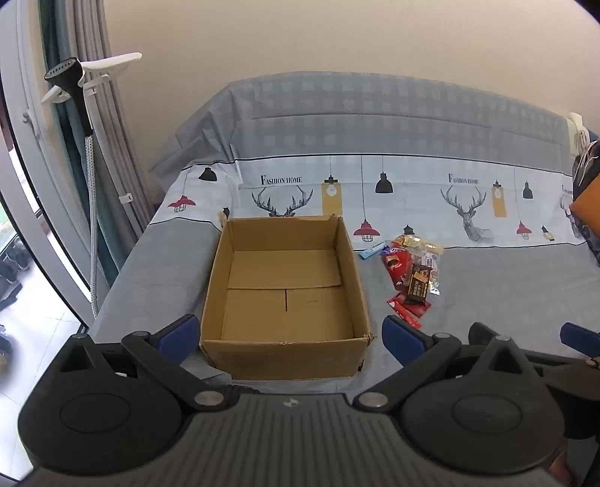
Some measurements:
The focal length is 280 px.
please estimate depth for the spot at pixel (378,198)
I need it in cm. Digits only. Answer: 84.2
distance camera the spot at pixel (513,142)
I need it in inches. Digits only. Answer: 29.3
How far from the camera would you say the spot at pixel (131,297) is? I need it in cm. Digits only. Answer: 45.9
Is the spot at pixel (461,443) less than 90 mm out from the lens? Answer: Yep.
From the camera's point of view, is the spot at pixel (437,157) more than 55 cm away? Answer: Yep.
